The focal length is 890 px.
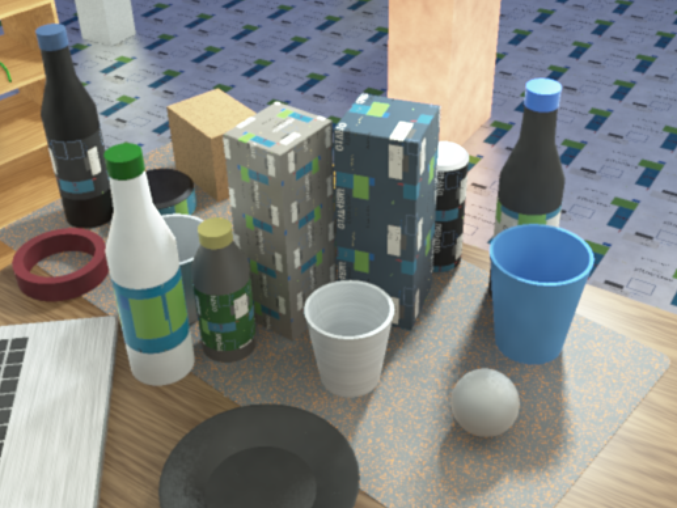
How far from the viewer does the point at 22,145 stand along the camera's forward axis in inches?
72.41

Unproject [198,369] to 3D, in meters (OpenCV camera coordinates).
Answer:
(-0.132, 0.109, 0.836)

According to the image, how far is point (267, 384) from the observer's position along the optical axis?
0.819 metres

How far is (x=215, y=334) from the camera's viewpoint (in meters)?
0.822

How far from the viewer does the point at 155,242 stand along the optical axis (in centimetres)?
73.8

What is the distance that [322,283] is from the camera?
87.1 centimetres

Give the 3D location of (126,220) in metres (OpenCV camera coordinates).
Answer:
(-0.174, -0.027, 0.725)

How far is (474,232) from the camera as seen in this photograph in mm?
2062

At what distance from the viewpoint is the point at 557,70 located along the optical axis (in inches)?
107.28

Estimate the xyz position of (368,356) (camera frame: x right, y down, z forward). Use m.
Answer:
(0.026, 0.088, 0.769)

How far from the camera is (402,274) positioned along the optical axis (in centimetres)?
83.4

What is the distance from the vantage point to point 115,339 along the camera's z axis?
85.8 cm
